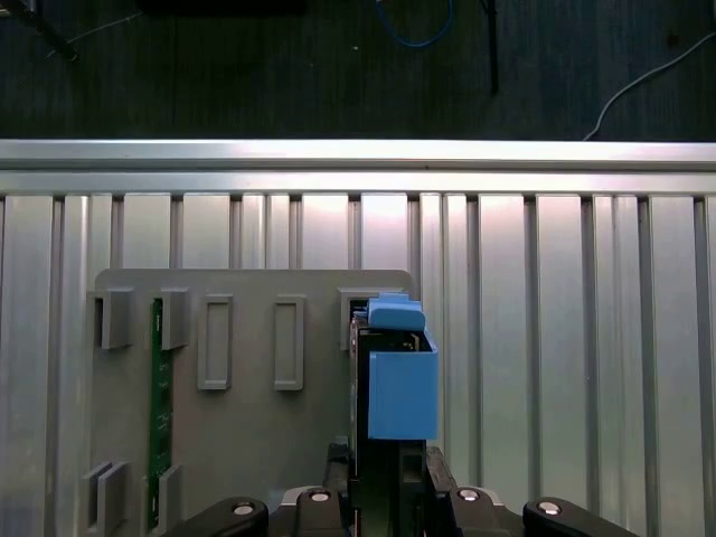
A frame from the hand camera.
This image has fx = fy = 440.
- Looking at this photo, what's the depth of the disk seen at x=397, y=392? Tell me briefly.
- About 0.124 m.
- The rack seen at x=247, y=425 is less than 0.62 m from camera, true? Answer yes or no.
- Yes.
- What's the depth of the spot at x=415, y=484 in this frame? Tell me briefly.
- About 0.124 m.
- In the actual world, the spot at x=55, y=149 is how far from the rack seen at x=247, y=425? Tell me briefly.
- That's roughly 0.222 m.
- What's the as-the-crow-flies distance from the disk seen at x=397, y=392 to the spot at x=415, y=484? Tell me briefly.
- Somewhere around 0.027 m.
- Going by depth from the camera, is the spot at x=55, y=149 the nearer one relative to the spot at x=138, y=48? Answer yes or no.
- Yes.
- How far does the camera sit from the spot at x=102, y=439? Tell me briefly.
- That's 0.279 m.
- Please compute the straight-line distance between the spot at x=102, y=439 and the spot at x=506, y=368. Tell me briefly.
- That's roughly 0.266 m.
